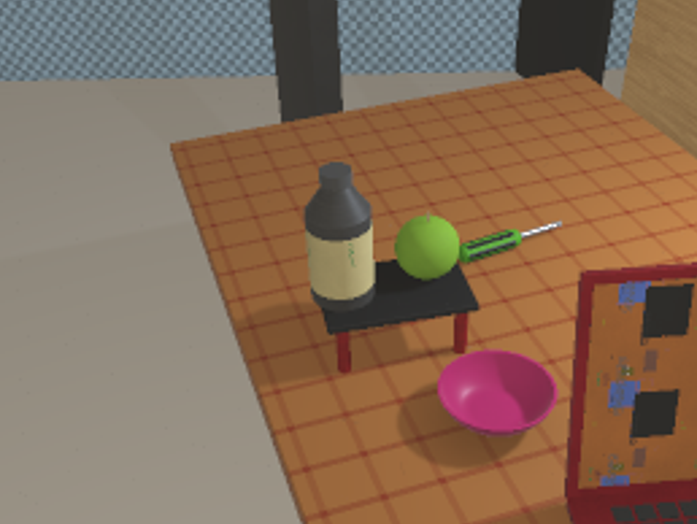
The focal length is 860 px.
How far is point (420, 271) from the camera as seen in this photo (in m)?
0.86

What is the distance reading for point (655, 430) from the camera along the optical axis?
685 mm

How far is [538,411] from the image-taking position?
0.79 metres

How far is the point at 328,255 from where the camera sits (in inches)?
31.91

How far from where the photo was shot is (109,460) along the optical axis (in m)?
1.89

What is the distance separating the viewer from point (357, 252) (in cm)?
81.3

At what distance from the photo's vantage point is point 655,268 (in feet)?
2.09

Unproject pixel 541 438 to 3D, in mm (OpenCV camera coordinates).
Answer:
(178, 163, 778)

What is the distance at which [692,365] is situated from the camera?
0.67m

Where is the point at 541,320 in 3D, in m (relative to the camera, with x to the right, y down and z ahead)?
(0.207, 0.063, 0.921)
